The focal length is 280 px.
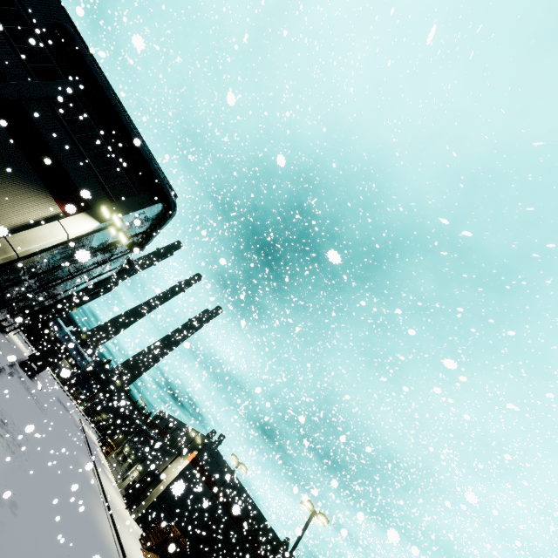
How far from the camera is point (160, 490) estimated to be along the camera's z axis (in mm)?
33312

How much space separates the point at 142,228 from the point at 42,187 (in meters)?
9.67

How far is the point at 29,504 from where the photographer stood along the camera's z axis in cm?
1243

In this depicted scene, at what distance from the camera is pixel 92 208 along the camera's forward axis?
17.5 m

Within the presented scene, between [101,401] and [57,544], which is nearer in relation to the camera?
[57,544]

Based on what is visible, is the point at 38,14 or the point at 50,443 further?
the point at 50,443

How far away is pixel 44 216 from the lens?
52.3 feet

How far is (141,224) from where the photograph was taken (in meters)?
24.0

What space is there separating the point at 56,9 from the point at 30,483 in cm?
2850

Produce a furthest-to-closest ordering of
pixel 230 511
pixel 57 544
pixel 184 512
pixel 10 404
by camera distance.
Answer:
pixel 230 511 > pixel 184 512 > pixel 10 404 > pixel 57 544

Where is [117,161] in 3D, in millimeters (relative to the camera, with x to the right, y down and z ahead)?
(-10978, -7960, 18938)

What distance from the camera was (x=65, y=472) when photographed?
21047mm

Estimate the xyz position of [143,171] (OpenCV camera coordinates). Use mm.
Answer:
(-9248, -7345, 19031)

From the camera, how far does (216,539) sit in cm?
3603

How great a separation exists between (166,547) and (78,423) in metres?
35.2

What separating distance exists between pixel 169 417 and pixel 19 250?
146 feet

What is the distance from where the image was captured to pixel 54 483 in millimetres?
17234

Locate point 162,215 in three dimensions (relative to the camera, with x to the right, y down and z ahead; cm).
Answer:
(-851, -462, 2041)

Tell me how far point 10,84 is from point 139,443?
50797mm

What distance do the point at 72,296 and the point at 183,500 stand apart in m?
28.5

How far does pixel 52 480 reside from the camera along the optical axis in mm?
17281

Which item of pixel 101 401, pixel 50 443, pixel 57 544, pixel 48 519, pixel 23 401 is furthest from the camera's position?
pixel 101 401

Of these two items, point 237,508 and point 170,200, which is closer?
point 237,508
